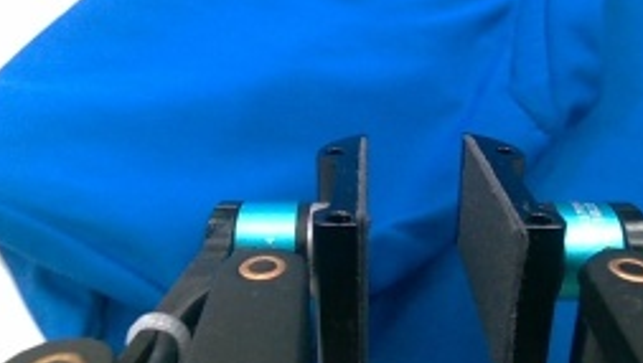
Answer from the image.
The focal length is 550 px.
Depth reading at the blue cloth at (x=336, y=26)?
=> around 16 cm
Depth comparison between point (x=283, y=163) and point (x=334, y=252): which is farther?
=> point (x=283, y=163)
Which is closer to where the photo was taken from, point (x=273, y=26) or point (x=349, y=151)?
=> point (x=349, y=151)
